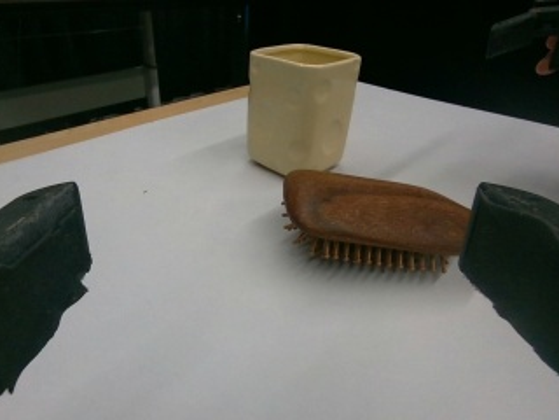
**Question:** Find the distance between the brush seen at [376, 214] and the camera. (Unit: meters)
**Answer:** Looks like 0.250 meters.

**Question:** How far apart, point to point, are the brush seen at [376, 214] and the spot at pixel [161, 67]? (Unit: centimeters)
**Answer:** That's roughly 225.5 centimeters.

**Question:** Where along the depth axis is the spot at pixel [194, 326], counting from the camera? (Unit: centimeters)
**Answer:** About 21.7 centimeters.

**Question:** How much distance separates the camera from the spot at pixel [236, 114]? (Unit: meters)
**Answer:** 0.529 meters.

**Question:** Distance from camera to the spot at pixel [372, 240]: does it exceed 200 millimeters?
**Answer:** Yes

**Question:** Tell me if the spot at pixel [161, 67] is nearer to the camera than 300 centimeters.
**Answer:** Yes

